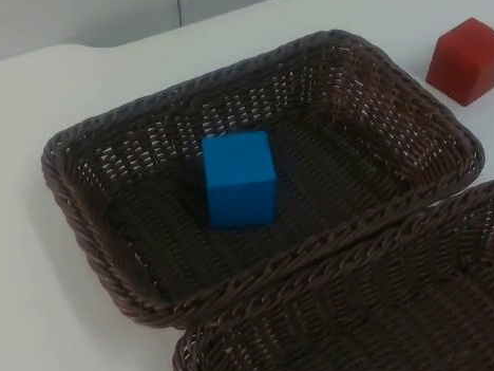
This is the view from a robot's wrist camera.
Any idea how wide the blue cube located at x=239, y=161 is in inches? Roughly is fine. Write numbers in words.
Two inches.
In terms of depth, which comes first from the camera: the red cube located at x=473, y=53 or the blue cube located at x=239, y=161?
The blue cube.
